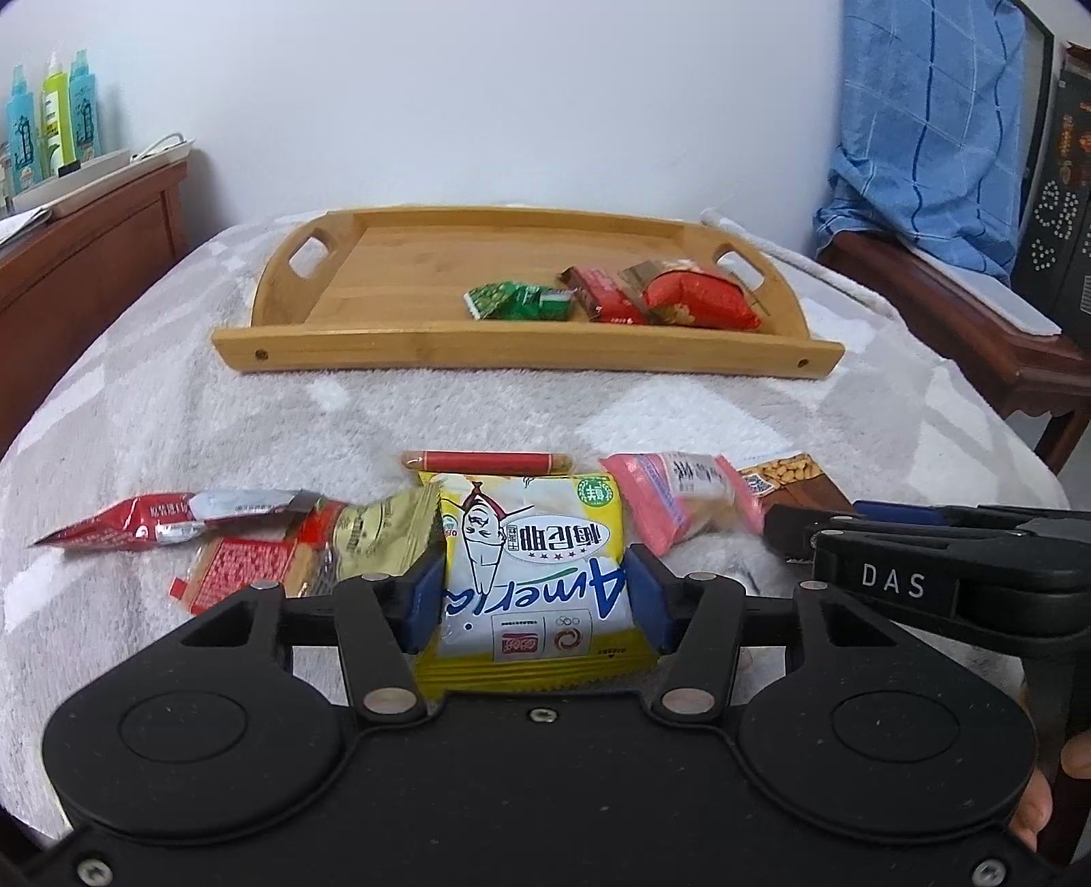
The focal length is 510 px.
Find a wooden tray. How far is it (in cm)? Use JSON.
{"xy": [380, 300], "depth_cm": 31.5}
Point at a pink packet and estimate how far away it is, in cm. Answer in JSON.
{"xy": [676, 494], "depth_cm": 19.4}
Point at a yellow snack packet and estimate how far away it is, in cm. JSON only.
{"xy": [536, 598], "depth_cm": 14.0}
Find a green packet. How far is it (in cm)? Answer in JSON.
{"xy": [509, 300], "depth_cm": 27.6}
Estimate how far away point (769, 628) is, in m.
0.089
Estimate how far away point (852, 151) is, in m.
0.553
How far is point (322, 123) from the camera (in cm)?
54.6
